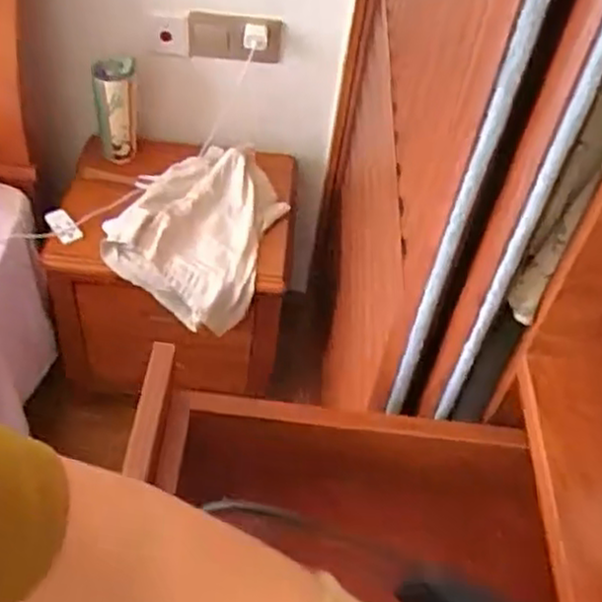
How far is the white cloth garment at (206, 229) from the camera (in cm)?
121.7
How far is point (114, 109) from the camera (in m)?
1.17
